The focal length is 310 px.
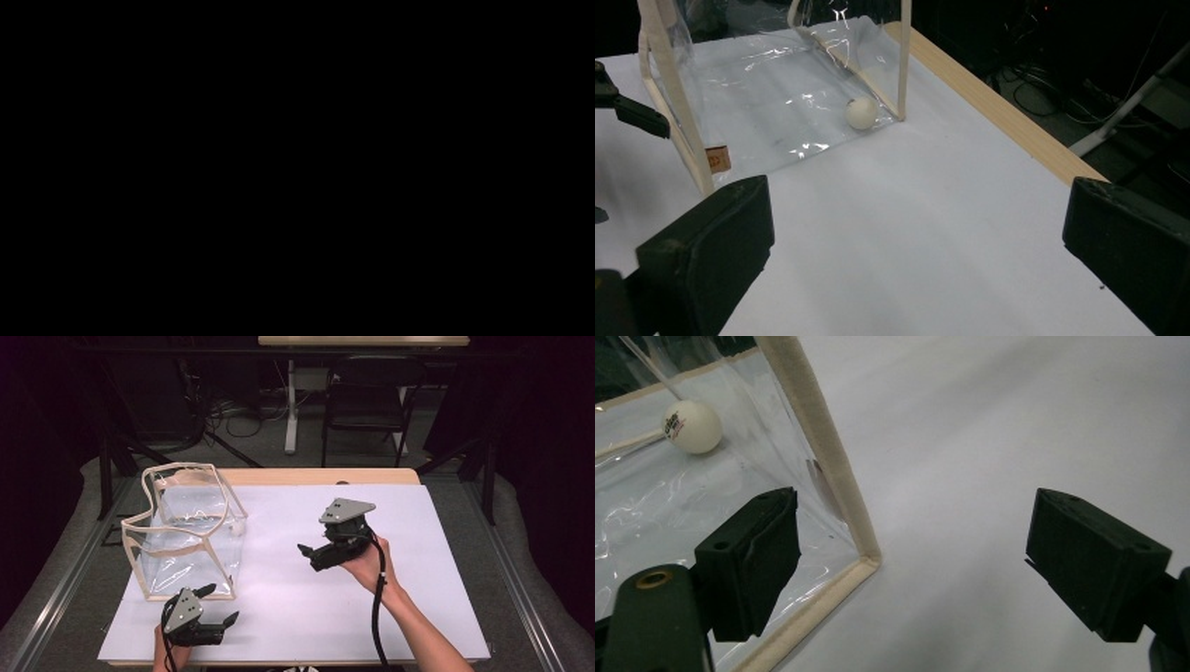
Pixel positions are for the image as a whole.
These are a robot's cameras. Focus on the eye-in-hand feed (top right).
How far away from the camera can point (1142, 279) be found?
6.6cm

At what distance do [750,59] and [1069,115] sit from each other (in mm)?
1615

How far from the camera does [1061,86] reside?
5.150 feet

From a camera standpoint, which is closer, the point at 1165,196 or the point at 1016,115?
the point at 1016,115

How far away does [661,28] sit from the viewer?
7.32 inches

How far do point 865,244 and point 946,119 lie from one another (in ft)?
0.724

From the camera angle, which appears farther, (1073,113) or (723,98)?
(1073,113)

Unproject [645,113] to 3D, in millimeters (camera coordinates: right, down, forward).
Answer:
(-198, -43, 244)

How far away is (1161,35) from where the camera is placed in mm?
1290

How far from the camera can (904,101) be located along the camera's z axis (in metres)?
0.391

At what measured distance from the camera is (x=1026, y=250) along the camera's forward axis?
313mm

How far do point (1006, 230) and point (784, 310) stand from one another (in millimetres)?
229

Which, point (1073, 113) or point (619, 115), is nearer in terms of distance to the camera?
point (619, 115)

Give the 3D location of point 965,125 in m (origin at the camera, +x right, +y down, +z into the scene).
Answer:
(0.101, -0.059, 0.425)

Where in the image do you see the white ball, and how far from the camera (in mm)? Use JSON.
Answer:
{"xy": [862, 113], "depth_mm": 359}

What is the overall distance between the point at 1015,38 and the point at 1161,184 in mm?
1019

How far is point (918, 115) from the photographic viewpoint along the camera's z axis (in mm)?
422

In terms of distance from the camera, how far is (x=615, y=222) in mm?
262
